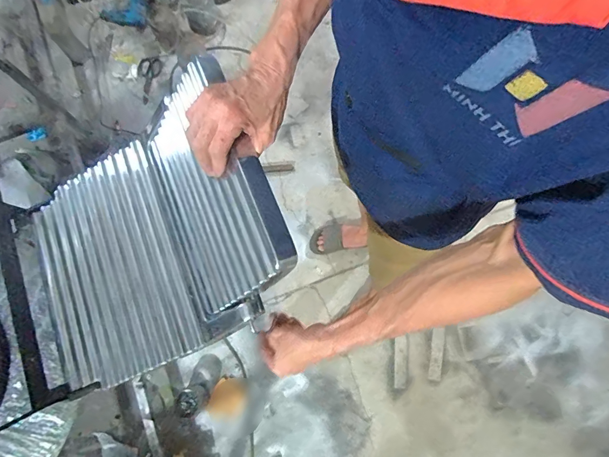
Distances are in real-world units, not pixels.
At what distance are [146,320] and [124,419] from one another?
0.97 meters

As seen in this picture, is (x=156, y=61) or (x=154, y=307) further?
(x=156, y=61)

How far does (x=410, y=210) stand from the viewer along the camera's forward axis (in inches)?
21.43

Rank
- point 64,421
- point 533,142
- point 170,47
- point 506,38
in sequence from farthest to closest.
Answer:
point 170,47, point 64,421, point 533,142, point 506,38

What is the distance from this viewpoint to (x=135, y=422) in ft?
4.31

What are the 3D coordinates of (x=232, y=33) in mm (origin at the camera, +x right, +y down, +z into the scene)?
(-338, -915, 1730)

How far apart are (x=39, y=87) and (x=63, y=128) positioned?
204mm

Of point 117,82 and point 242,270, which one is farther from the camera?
point 117,82

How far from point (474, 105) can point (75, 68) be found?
1.96 m

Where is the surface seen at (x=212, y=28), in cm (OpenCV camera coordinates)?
(-42.9, -93.0, 171.9)

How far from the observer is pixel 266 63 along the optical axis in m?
0.42

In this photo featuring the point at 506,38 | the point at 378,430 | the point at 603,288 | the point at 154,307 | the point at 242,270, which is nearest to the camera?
the point at 506,38

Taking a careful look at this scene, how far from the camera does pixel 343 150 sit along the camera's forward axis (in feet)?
1.88

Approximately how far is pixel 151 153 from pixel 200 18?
1.35m

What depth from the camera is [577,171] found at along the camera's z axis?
209mm

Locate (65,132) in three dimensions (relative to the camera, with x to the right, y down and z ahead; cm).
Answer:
(-99.1, -39.9, 152.7)

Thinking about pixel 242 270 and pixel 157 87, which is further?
pixel 157 87

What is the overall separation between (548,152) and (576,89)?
0.04 m

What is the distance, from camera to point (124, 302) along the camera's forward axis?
0.62 m

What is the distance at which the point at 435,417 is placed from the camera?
129.2 cm

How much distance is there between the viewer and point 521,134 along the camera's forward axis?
0.23 m

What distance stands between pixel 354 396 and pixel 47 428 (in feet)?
3.00

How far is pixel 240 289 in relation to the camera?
0.47m
